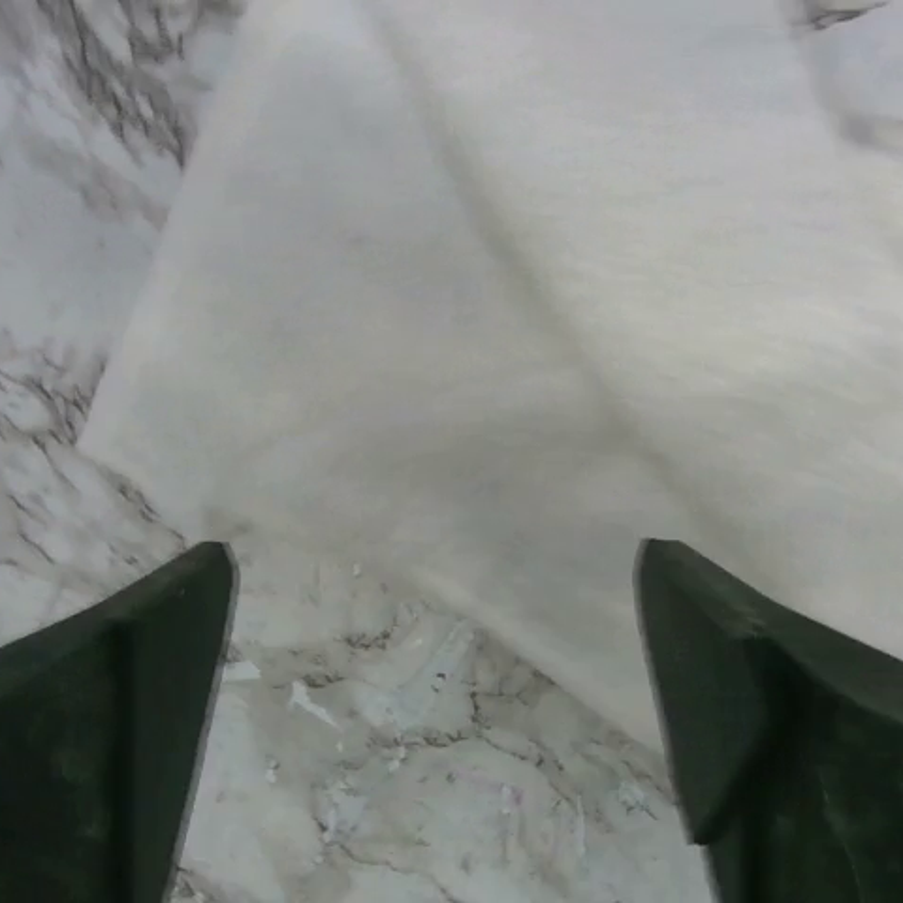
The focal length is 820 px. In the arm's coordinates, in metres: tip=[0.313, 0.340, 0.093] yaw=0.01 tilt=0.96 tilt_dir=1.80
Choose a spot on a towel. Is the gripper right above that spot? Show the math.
Towel: pixel (764, 281)
Going straight down, the gripper lands at: (532, 535)
Error right in the image ≈ 0.063 m
Error up in the image ≈ 0.066 m
Image right, in the arm's axes = (cos(yaw), sin(yaw)) = (cos(0.01), sin(0.01)) = (1.000, 0.010)
Image up, in the arm's axes = (-sin(yaw), cos(yaw)) = (-0.010, 1.000)
Move = error right · image right + error up · image up = 0.063 · (1.000, 0.010) + 0.066 · (-0.010, 1.000) = (0.062, 0.067) m
Goal = tip + move = (0.313, 0.340) + (0.062, 0.067) = (0.375, 0.407) m
Length of the move = √(0.062² + 0.067²) = 0.091 m
Lined up (within 0.02 m)? 0.091 ≥ 0.02, so no
